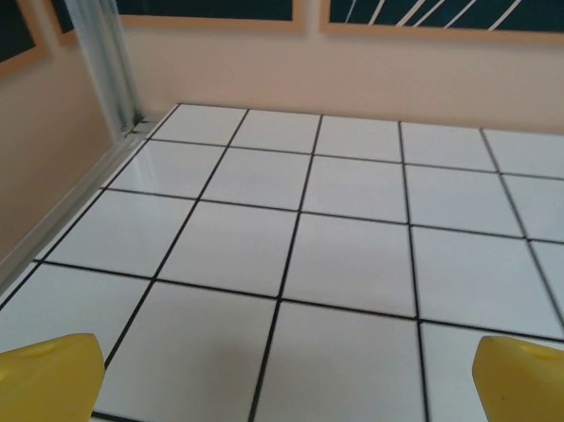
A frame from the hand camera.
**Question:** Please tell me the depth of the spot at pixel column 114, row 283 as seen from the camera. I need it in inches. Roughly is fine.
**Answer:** 11 in.

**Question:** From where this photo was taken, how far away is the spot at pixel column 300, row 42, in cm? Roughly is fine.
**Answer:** Close to 45 cm.

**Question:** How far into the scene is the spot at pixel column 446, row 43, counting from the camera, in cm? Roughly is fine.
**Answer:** It's 42 cm away.

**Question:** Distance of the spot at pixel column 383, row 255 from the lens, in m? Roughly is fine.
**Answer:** Around 0.31 m.

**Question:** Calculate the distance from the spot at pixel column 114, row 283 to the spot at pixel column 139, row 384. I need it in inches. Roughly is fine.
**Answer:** About 4 in.

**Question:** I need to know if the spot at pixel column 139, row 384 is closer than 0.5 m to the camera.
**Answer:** Yes

